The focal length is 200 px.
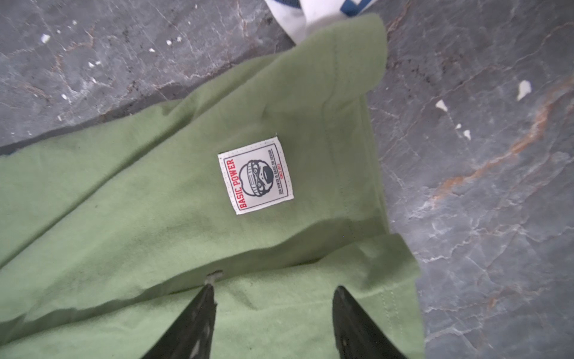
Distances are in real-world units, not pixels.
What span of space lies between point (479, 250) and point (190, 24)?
24.5 cm

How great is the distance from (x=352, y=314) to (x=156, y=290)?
5.70 inches

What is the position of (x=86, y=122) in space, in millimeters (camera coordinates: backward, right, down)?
(-149, -140, -40)

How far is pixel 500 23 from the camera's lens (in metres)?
0.120

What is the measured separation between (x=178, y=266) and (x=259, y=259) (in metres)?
0.058

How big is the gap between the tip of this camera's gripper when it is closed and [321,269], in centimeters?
4.3

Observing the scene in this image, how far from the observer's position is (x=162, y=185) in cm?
13.6

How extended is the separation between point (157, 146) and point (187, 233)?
0.058 m

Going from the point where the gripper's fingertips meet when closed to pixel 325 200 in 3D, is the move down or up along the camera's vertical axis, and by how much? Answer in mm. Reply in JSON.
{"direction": "up", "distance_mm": 37}

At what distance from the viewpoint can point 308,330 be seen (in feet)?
0.487

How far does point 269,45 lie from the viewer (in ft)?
0.434

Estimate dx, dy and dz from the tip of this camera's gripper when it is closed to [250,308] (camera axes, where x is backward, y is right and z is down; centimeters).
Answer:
(-4.2, -1.6, 3.2)

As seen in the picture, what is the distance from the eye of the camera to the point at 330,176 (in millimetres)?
136

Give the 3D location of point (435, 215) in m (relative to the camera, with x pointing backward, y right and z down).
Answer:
(-0.139, 0.111, 0.024)

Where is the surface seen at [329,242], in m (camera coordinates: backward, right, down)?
(-0.141, 0.038, 0.041)

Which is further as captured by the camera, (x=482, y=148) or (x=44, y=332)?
(x=44, y=332)

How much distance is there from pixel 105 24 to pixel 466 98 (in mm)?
244

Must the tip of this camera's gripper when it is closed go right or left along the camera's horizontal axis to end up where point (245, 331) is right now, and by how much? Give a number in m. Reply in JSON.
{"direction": "left", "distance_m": 0.022}

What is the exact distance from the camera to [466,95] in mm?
127

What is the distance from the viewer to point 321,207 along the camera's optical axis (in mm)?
139

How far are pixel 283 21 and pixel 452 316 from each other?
22.8 cm

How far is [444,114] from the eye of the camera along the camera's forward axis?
0.130m

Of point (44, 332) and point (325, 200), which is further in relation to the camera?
point (44, 332)

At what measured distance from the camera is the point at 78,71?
0.475 feet
